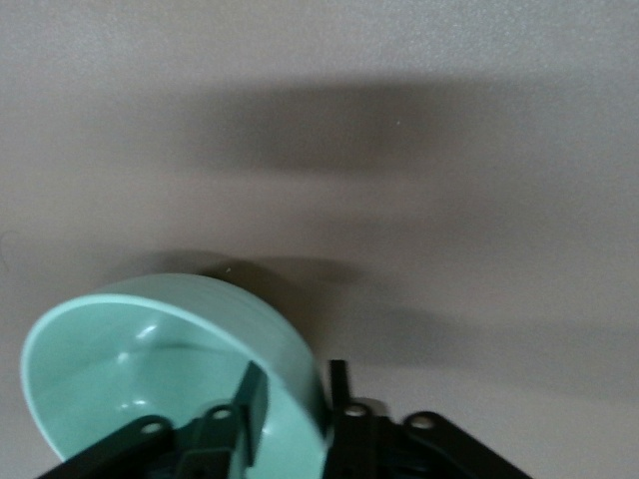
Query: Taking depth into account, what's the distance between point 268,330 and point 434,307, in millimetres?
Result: Approx. 74 millimetres.
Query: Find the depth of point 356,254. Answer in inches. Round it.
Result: Approx. 7 inches.
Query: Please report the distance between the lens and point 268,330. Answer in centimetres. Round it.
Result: Approx. 14 centimetres.
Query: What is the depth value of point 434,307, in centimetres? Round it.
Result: Approx. 17 centimetres.
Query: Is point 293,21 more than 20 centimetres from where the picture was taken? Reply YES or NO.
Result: NO.
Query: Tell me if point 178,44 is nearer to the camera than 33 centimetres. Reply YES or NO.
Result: YES.
